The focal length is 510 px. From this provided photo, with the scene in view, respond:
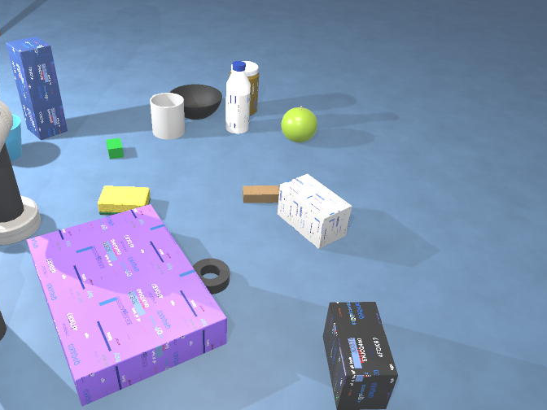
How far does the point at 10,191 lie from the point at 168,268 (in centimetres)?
31.3

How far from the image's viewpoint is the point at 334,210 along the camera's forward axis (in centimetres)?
89.7

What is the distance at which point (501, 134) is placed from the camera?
1.311 metres

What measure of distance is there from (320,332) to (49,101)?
2.570ft

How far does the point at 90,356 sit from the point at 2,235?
0.341 m

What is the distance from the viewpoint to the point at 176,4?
2.001 meters

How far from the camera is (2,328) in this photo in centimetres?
71.7

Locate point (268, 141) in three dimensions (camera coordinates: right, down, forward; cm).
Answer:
(-1.3, -15.1, 121.0)

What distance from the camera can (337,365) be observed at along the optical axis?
670 millimetres

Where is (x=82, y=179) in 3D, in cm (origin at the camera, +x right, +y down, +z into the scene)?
(-39.1, -5.3, 103.9)

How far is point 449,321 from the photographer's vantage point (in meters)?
0.808

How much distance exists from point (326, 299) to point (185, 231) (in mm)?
287

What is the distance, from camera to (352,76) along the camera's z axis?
1543 mm

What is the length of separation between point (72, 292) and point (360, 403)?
42.3cm

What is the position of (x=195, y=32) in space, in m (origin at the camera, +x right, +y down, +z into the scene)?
(-0.269, -0.598, 1.767)

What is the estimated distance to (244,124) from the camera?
1.220 meters

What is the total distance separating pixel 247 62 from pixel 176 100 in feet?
0.677

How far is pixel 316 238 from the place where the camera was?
0.915 metres
